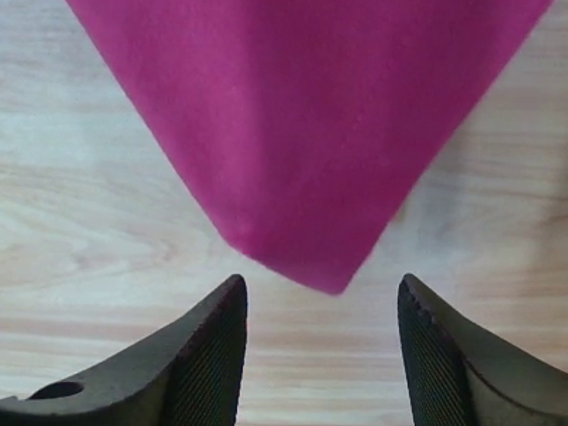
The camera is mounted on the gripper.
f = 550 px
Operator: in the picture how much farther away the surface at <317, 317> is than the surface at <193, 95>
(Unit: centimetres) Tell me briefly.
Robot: The surface at <317, 317> is farther from the camera than the surface at <193, 95> by 4.9 cm.
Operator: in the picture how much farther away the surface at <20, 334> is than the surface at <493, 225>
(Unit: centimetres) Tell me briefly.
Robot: The surface at <20, 334> is farther from the camera than the surface at <493, 225> by 5.4 cm.
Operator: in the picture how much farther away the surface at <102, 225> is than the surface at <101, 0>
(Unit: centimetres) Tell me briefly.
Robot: The surface at <102, 225> is farther from the camera than the surface at <101, 0> by 4.5 cm.
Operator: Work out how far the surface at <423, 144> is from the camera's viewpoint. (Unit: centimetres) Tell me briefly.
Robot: The surface at <423, 144> is at a depth of 13.3 cm.
